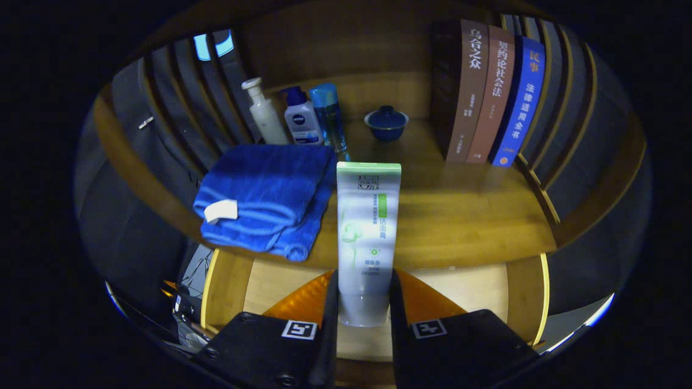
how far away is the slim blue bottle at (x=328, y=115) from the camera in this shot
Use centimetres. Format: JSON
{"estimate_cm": 27.5}
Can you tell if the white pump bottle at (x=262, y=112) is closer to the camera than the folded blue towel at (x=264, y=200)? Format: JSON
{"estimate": false}
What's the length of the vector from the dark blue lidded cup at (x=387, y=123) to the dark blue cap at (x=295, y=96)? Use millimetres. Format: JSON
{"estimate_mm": 161}
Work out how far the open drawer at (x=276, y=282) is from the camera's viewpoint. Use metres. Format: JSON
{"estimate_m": 0.309}
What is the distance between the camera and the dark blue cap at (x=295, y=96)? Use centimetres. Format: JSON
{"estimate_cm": 28.7}
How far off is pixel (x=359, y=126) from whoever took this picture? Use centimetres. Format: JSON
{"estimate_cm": 38.5}
